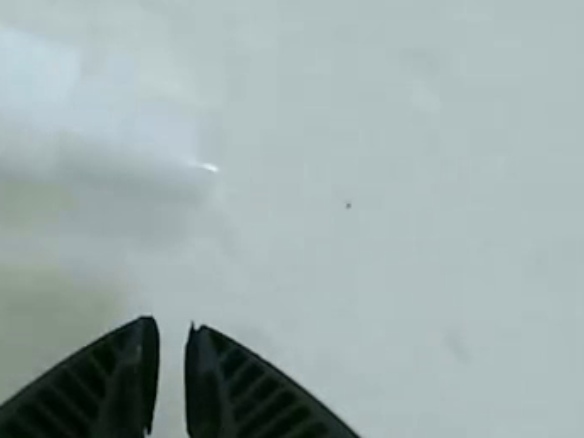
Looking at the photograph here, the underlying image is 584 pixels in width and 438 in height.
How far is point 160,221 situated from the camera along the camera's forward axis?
164mm

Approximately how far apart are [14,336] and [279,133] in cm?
7.3

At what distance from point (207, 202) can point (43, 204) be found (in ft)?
0.115

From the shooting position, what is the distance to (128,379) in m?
0.120

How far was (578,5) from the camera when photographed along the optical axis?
7.17 inches

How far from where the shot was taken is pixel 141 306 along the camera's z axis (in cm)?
16.5

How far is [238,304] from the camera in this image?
0.562 feet

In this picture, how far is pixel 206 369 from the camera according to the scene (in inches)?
4.81

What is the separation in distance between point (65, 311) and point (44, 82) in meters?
0.049

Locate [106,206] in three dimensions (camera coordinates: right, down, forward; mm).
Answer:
(-39, -3, 160)

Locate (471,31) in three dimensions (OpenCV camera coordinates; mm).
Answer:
(39, -41, 176)

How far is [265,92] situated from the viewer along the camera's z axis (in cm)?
16.7

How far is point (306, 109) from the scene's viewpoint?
0.559 feet

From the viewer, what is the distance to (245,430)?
0.349 ft

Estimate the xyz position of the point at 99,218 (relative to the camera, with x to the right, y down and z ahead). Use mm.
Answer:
(-41, 0, 160)
